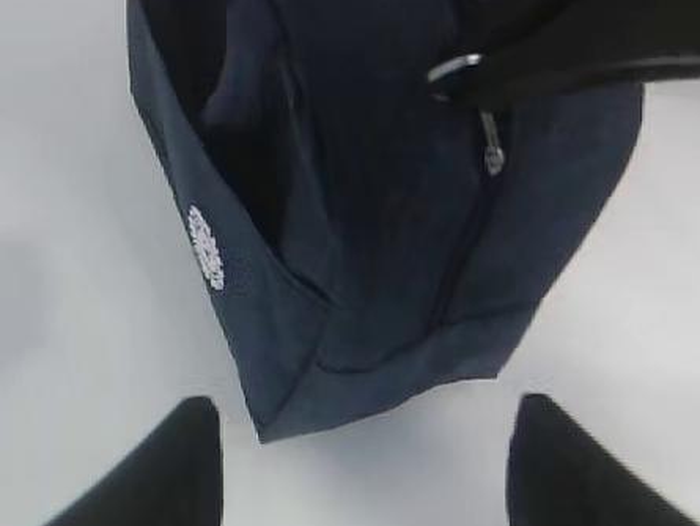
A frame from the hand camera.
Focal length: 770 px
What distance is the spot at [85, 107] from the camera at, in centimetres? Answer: Approx. 41.1 centimetres.
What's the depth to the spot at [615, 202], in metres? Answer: Approx. 0.433 metres.
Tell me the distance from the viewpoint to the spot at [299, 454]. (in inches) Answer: Approx. 13.8 inches.
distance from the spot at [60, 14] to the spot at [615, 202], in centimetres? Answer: Approx. 32.8 centimetres.
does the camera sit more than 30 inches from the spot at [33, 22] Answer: No.
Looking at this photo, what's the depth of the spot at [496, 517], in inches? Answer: Approx. 13.8 inches.
